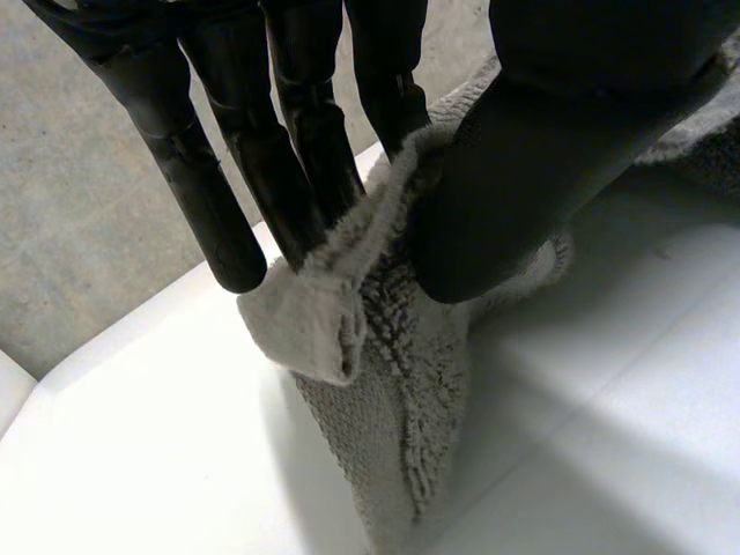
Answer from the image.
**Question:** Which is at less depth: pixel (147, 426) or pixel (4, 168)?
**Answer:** Pixel (147, 426).

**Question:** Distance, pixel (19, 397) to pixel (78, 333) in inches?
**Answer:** 3.8 in.

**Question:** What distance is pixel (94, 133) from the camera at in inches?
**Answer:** 20.6 in.

